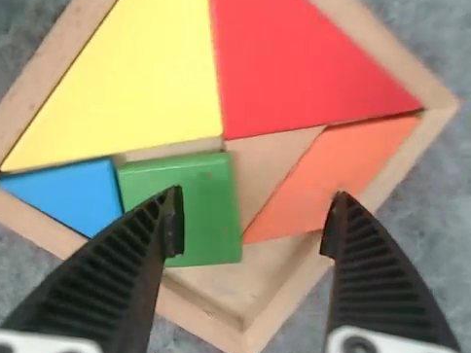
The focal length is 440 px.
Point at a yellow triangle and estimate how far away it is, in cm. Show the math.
Position in the image: (137, 89)
Edge pixels: (95, 33), (220, 121)
Size in the image = sqrt((220 - 95)**2 + (121 - 33)**2) = 153 px
Actual size ~ 4.6 cm
Depth = focal length * actual size / size in the image = 440 * 4.6 / 153 = 13.2 cm
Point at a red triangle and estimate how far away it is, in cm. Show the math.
Position in the image: (293, 74)
Edge pixels: (221, 103), (312, 6)
Size in the image = sqrt((312 - 221)**2 + (103 - 6)**2) = 133 px
Actual size ~ 4.1 cm
Depth = focal length * actual size / size in the image = 440 * 4.1 / 133 = 13.6 cm
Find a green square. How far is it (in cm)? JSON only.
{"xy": [213, 234], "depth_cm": 14.6}
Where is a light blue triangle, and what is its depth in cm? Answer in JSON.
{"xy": [79, 194], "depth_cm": 14.0}
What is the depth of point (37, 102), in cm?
13.2
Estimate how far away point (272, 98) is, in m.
0.14
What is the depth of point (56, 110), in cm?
13.3
